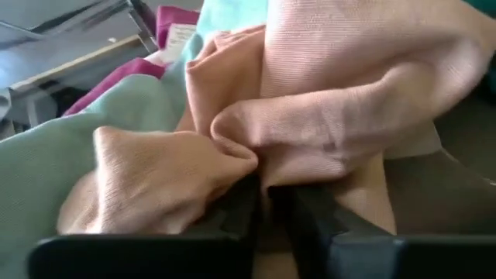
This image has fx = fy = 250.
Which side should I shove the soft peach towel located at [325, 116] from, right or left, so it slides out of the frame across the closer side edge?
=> Left.
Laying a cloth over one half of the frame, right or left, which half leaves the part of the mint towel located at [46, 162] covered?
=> Left.
